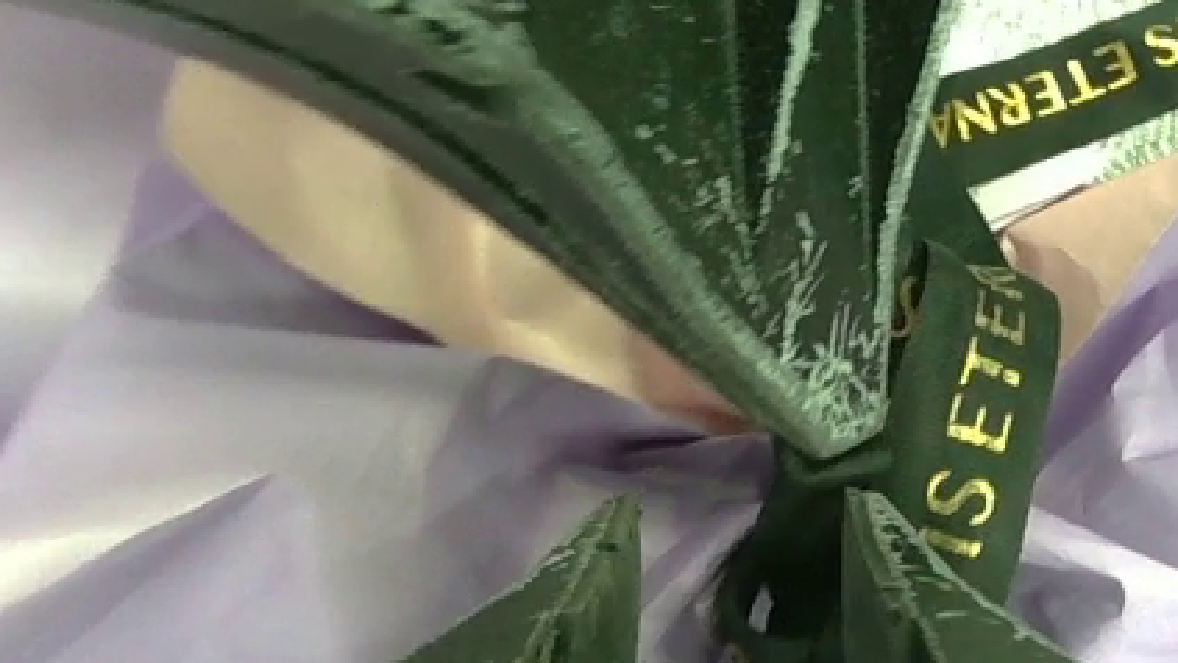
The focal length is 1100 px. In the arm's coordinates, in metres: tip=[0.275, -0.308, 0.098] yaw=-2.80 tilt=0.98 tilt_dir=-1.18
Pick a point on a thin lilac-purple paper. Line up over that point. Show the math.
Thin lilac-purple paper: at (151, 472)
Spot straight below the gripper: (746, 527)
Error right in the picture ≈ -0.058 m
Error up in the picture ≈ 0.007 m
Picture right, in the arm's axes = (cos(yaw), sin(yaw)) = (cos(-2.80), sin(-2.80)) = (-0.942, -0.335)
Picture up, in the arm's axes = (-sin(yaw), cos(yaw)) = (0.335, -0.942)
Move = error right · picture right + error up · picture up = -0.058 · (-0.942, -0.335) + 0.007 · (0.335, -0.942) = (0.057, 0.013) m
Target = tip + move = (0.275, -0.308) + (0.057, 0.013) = (0.332, -0.295) m
Distance to move = √(0.057² + 0.013²) = 0.058 m
Lined up before the move (within 0.02 m)? 0.058 ≥ 0.02, so no
